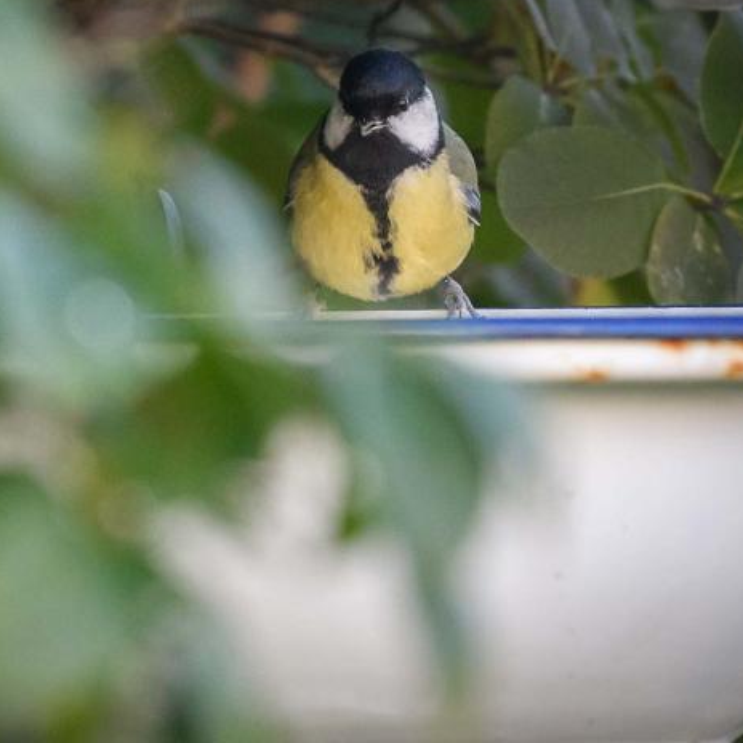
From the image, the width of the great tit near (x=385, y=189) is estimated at 61 mm.
